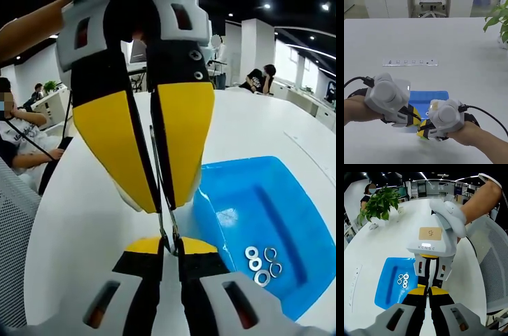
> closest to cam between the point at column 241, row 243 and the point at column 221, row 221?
The point at column 241, row 243
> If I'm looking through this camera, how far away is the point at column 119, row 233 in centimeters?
14.6 centimetres
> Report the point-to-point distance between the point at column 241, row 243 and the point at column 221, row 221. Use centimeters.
3.5 centimetres
